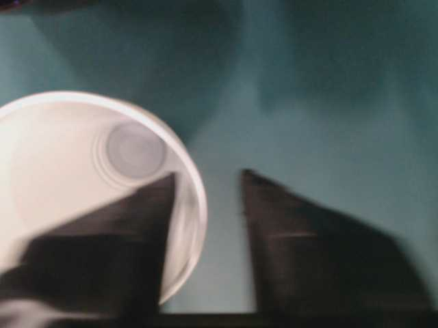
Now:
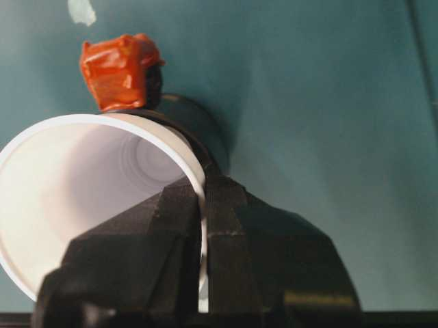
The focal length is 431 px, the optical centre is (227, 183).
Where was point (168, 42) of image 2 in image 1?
out of view
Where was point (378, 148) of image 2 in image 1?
out of view
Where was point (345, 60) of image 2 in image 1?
out of view
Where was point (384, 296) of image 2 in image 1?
[363, 132]
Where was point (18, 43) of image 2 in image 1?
out of view
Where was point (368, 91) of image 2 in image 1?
out of view
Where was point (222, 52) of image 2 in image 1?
out of view
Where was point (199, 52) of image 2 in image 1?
out of view
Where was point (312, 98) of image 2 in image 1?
out of view
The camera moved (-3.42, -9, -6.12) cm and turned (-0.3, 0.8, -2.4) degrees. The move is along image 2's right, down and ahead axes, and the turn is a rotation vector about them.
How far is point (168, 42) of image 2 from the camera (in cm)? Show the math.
Same point in image 1: out of view, so can't triangulate
Depth ≈ 21.2 cm
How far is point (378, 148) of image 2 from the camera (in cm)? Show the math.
Same point in image 1: out of view, so can't triangulate
Depth ≈ 22.6 cm
